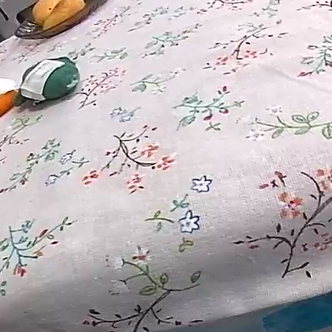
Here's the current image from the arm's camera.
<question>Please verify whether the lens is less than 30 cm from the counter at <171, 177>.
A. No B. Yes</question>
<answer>B</answer>
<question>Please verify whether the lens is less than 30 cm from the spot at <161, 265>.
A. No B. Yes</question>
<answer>B</answer>
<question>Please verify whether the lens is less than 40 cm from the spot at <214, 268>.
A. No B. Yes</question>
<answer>B</answer>
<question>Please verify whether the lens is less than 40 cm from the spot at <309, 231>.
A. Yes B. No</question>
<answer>A</answer>
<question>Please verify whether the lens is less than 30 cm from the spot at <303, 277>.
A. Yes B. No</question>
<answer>A</answer>
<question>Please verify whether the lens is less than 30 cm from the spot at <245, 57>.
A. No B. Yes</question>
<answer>B</answer>
